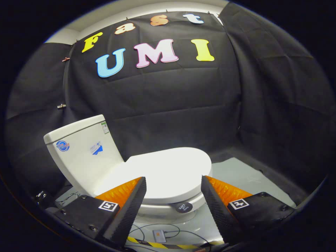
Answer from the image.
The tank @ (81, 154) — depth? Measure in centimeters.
34.9
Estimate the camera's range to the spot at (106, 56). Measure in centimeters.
80.4
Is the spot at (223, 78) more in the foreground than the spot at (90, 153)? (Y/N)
N
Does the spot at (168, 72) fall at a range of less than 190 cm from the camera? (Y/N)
Y
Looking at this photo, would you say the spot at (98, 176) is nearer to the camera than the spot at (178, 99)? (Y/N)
Y
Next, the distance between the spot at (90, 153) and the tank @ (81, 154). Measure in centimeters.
4.9
